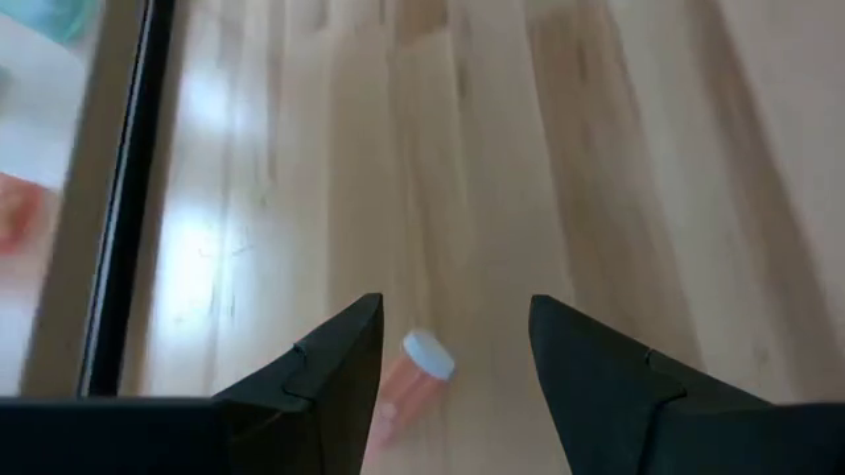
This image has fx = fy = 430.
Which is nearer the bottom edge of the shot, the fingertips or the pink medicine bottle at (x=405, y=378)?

The pink medicine bottle at (x=405, y=378).

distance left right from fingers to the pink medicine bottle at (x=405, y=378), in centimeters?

2 cm left.

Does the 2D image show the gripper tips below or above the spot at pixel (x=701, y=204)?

Below.

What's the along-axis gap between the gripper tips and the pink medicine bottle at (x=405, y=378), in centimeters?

8 cm.

